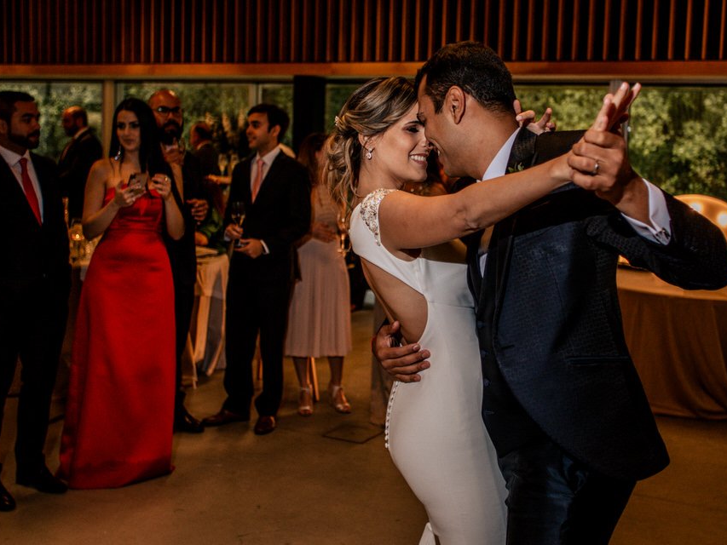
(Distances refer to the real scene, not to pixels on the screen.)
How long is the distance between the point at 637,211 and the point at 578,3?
19.5 feet

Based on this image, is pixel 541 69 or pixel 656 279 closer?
pixel 656 279

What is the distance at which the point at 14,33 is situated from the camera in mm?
9029

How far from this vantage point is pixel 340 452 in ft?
14.5

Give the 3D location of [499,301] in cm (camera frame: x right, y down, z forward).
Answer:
(26, 6, 165)

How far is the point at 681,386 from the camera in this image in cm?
511

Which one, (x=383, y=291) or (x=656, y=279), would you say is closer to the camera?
(x=383, y=291)

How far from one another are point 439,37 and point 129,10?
10.4ft

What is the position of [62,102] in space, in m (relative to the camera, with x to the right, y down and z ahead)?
(-3.17, -1.79, 9.18)

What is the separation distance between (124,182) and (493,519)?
2.49m

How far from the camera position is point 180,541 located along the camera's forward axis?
331 cm

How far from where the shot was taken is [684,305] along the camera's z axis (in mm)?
5009

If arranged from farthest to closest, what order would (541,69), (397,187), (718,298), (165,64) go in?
(165,64), (541,69), (718,298), (397,187)

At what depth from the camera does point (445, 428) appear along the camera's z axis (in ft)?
6.33

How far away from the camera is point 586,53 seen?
6.98 m

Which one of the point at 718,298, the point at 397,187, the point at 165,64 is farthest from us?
the point at 165,64

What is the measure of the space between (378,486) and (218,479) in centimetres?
73

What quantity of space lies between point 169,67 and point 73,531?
5.91m

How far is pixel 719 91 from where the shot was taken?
23.0 feet

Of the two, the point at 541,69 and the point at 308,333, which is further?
the point at 541,69

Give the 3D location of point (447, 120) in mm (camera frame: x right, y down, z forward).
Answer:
(176, -320, 1841)

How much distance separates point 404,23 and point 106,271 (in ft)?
14.5

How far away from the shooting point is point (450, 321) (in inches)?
78.9
